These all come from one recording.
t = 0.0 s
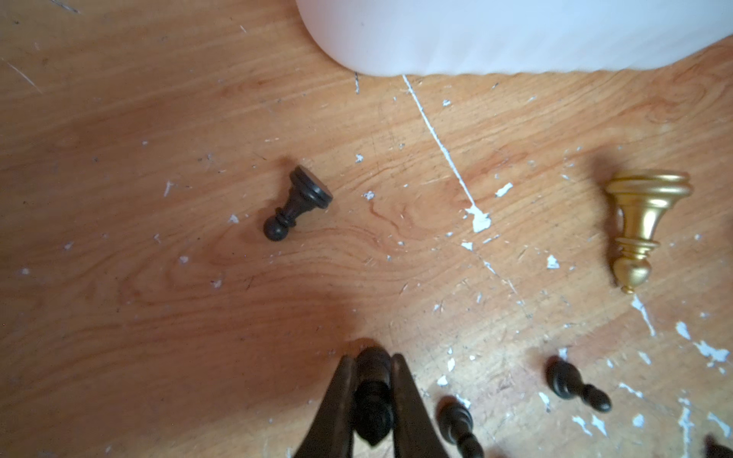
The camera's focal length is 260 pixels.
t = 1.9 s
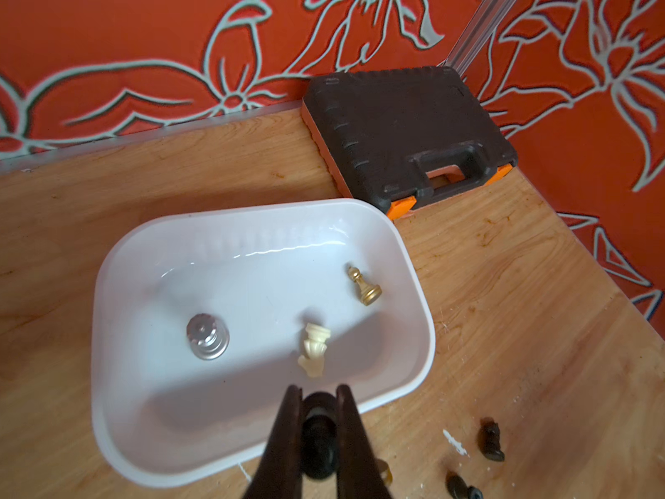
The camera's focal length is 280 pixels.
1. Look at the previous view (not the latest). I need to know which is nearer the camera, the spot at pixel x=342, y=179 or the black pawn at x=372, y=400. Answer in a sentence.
The black pawn at x=372, y=400 sits closer.
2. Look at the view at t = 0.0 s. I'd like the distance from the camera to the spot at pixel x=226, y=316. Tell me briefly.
4.5in, roughly.
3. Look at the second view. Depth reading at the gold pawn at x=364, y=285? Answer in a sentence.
That's 11.6in.
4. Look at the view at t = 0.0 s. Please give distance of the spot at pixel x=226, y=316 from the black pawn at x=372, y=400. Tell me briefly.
Approximately 2.9in.
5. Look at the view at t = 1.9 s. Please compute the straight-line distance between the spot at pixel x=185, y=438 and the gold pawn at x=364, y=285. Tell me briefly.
Looks like 7.7in.
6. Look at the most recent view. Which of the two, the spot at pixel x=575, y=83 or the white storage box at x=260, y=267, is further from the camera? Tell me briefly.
The spot at pixel x=575, y=83, by depth.
